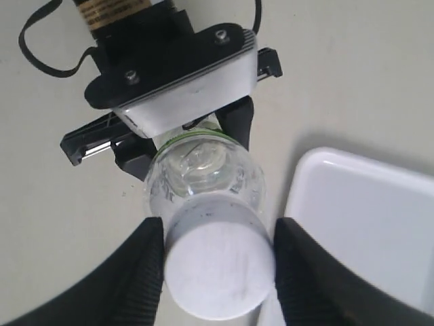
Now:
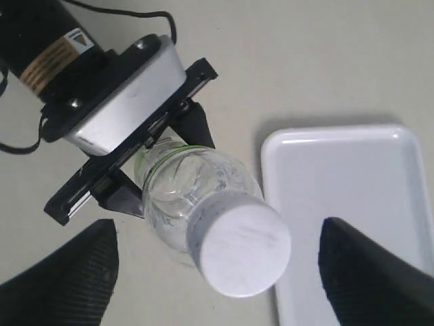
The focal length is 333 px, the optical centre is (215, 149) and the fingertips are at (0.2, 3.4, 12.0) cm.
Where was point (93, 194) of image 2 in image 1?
[112, 147]
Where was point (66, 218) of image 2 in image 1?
[78, 159]
